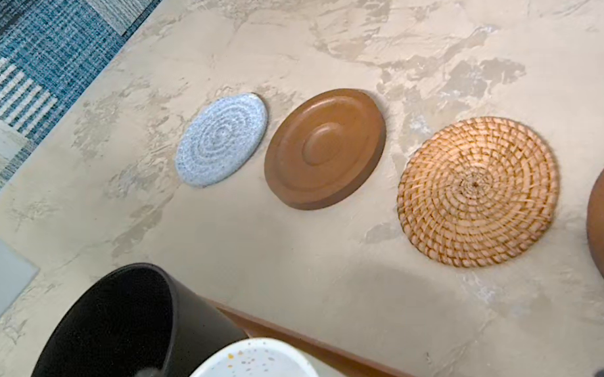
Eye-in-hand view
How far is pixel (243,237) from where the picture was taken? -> 37.8 cm.
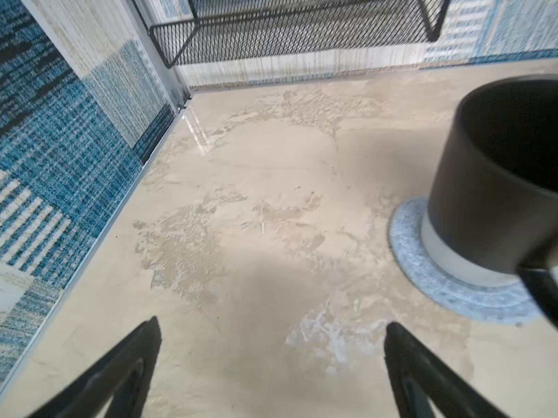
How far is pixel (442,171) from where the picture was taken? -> 14.4 cm.
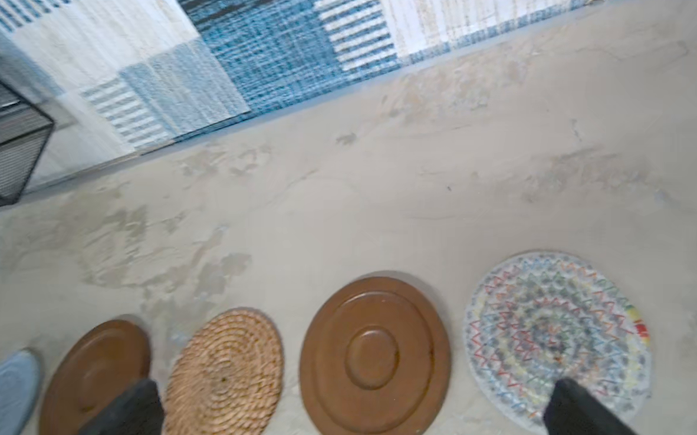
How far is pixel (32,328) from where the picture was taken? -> 46.2 cm.
